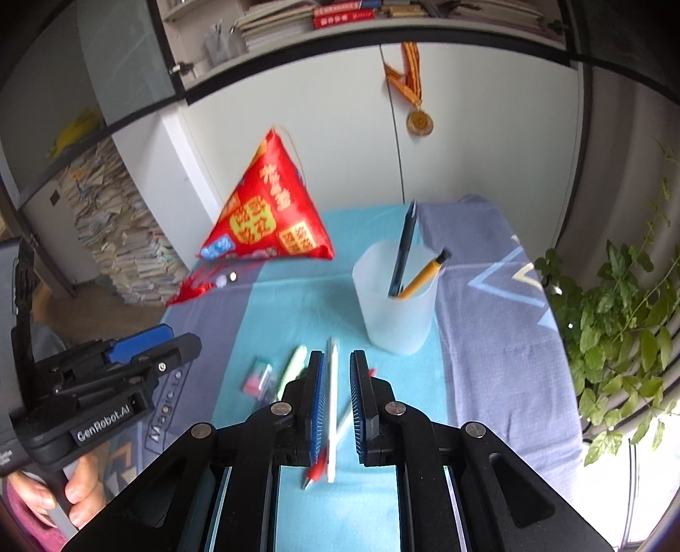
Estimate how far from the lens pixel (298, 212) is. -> 35.0 centimetres
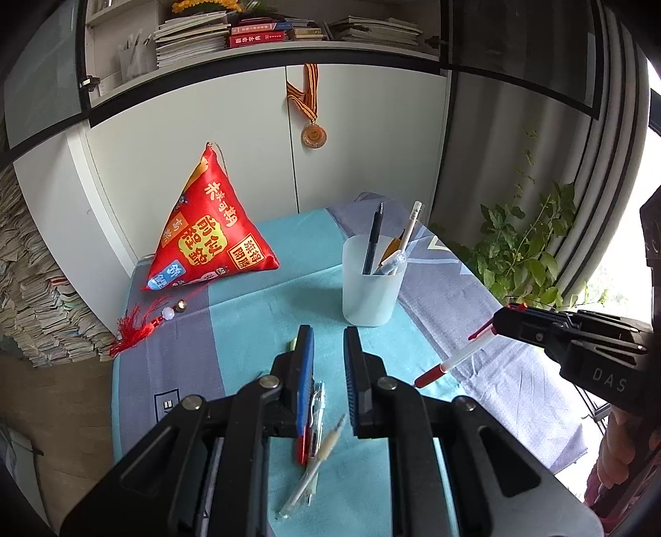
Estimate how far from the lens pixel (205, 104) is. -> 43.6 centimetres
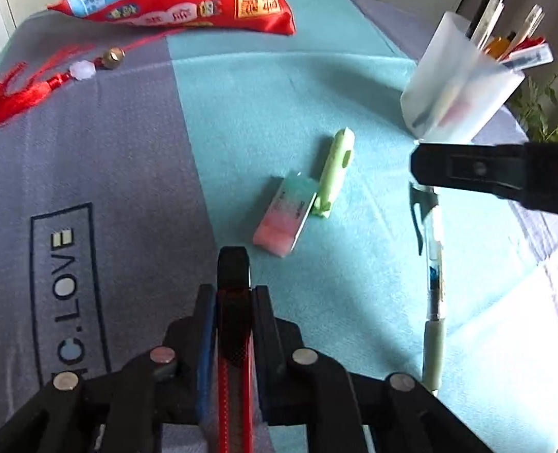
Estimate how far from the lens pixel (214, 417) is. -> 11.8 centimetres
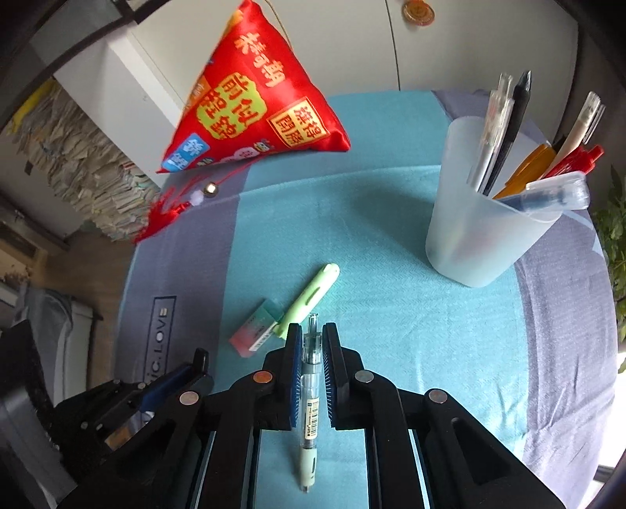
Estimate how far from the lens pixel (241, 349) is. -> 17.2 centimetres
